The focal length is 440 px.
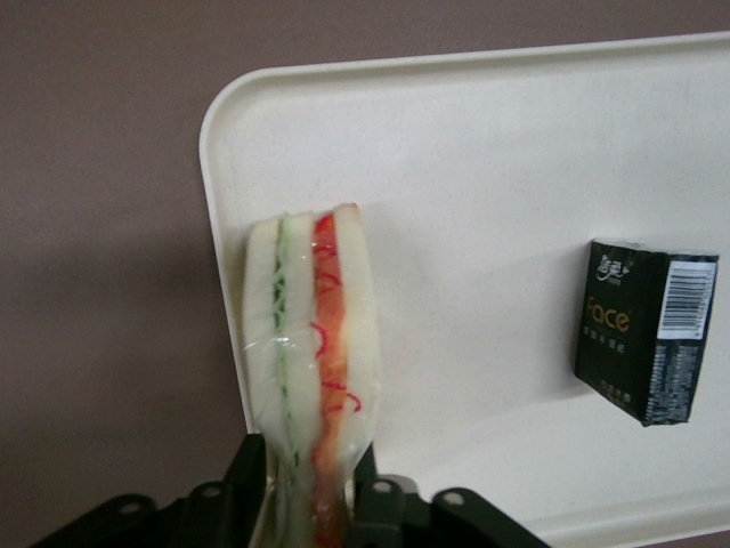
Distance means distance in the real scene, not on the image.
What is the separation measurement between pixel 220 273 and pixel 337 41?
0.12m

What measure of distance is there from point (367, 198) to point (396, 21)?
0.08 meters

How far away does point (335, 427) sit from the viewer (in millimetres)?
133

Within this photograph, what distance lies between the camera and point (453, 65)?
0.20 meters

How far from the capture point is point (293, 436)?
133 mm

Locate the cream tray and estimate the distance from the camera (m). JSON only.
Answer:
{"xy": [480, 172], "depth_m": 0.212}

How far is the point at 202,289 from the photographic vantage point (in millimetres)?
209

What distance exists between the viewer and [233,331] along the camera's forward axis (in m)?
0.21

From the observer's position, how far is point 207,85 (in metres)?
0.19

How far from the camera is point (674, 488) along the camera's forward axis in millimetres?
257

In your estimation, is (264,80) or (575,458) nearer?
(264,80)

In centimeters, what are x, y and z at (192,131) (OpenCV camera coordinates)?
(-7.8, -6.6, 19.6)

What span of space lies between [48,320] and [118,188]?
70 mm

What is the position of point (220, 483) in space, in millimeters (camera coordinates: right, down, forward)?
(-39, 53, 115)

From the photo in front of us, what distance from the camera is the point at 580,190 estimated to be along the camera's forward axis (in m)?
0.22

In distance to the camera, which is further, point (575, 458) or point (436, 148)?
point (575, 458)

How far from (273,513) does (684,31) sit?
10.80 inches

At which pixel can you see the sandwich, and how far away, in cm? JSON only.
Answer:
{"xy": [311, 341], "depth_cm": 14.1}

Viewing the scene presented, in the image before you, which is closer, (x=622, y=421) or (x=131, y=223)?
(x=131, y=223)
